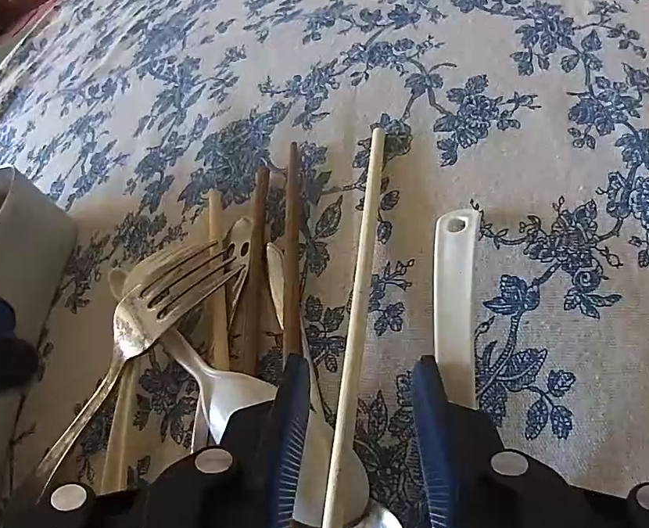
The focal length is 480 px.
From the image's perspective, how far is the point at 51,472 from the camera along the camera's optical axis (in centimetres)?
17.8

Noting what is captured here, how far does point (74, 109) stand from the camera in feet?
1.157

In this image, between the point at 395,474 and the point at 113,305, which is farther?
the point at 113,305

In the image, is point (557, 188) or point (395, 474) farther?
point (557, 188)

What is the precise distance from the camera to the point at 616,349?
0.127 m

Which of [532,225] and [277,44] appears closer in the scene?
[532,225]

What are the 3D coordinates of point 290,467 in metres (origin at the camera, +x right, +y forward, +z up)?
(-0.007, 0.089, -0.040)

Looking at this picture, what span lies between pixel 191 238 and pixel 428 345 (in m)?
0.120

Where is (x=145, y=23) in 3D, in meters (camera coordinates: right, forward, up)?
(-0.174, 0.395, 0.226)

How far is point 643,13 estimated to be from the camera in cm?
19.3

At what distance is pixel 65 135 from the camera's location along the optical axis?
0.333 meters

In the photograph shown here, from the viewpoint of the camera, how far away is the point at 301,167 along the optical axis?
8.44 inches

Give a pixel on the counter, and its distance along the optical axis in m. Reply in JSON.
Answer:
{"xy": [637, 54], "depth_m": 0.180}

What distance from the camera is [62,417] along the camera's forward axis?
0.192 meters

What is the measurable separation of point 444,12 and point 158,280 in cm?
20.9

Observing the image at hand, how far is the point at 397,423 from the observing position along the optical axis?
14.3cm

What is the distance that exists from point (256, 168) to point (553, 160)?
13.4 centimetres

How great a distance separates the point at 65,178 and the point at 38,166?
57mm
